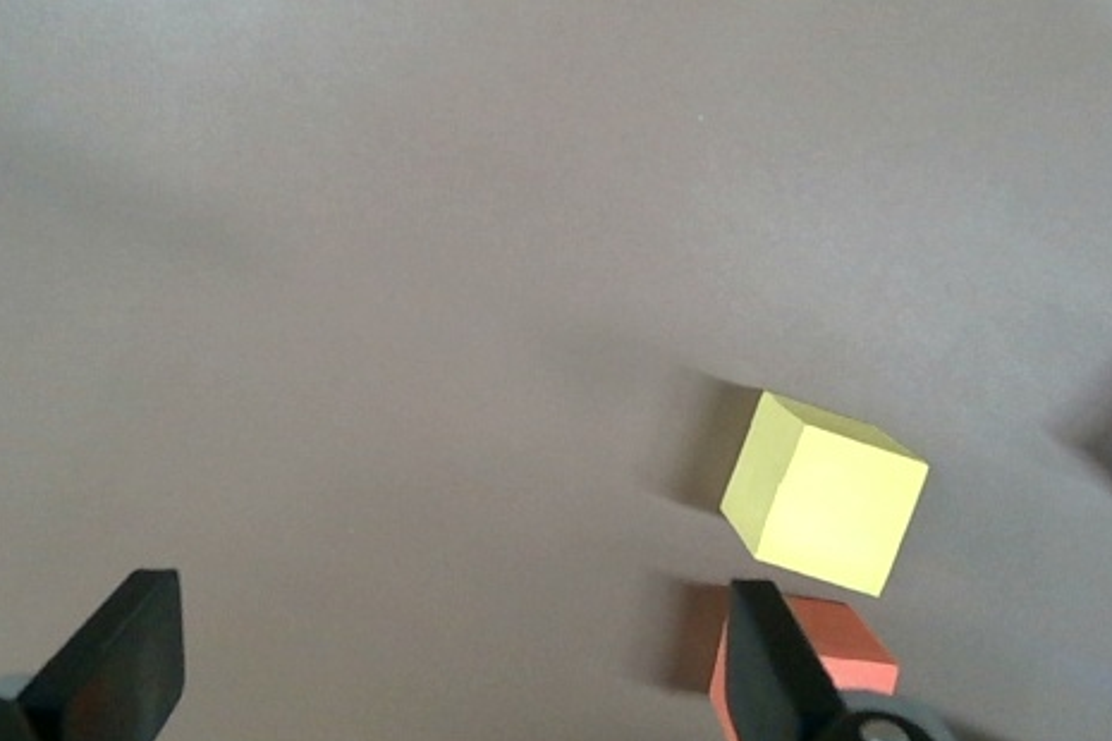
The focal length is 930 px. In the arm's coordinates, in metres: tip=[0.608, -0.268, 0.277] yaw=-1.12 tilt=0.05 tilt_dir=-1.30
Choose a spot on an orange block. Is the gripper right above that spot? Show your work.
Orange block: pixel (859, 665)
Going straight down, the gripper lands at: (467, 349)
Error right in the image ~ 0.172 m
Error up in the image ~ -0.138 m
Image right, in the arm's axes = (cos(yaw), sin(yaw)) = (cos(-1.12), sin(-1.12)) = (0.436, -0.900)
Image up, in the arm's axes = (-sin(yaw), cos(yaw)) = (0.900, 0.436)
Move = error right * image right + error up * image up = 0.172 * (0.436, -0.900) + (-0.138) * (0.900, 0.436) = (-0.049, -0.215) m
New position = tip + move = (0.608, -0.268) + (-0.049, -0.215) = (0.559, -0.483) m
Length of the move = sqrt((-0.049)**2 + (-0.215)**2) = 0.221 m
Lined up (within 0.02 m)? 0.221 >= 0.02, so no
